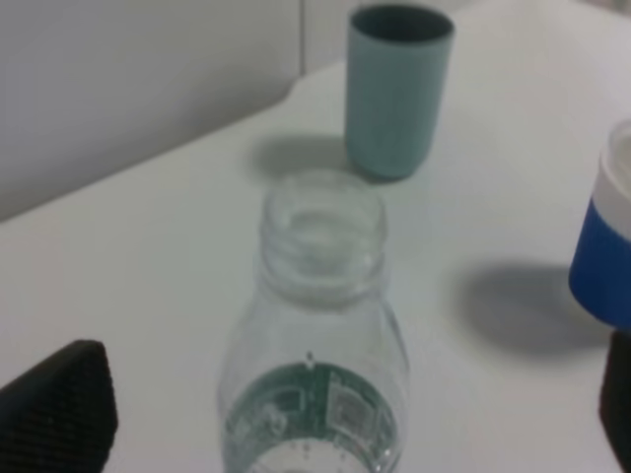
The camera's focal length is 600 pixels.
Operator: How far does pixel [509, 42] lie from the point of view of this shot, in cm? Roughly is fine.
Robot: about 70 cm
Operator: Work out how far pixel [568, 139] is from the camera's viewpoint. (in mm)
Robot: about 538 mm
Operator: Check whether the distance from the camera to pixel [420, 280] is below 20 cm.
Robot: no
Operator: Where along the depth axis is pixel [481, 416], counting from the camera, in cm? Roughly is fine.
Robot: about 32 cm
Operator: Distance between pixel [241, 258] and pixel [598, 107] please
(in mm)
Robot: about 395 mm
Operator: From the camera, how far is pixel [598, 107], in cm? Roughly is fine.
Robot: about 59 cm
